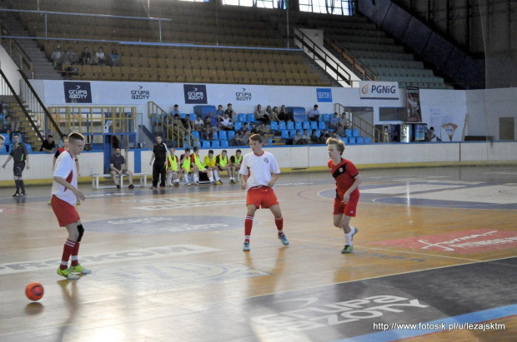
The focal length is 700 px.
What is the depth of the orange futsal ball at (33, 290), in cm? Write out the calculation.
Edge pixels: (34, 281), (34, 301)
Actual span ≈ 22.4 cm
Span in the image = 301 - 281 = 20 px
Depth = focal length × actual span / span in the image = 700 × 22.4 / 20 = 784.0 cm
